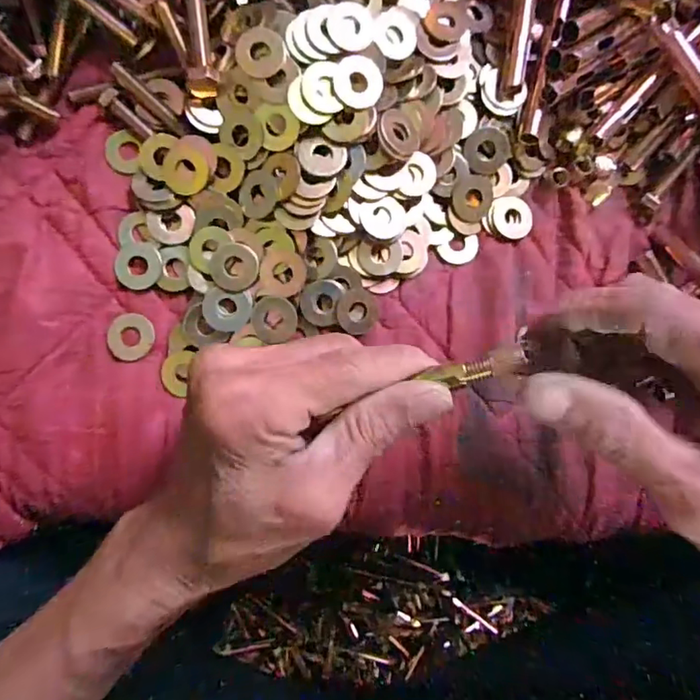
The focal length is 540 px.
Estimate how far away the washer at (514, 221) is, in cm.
30.8
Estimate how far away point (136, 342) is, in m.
0.281
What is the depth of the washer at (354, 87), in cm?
26.7
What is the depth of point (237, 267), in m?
0.278
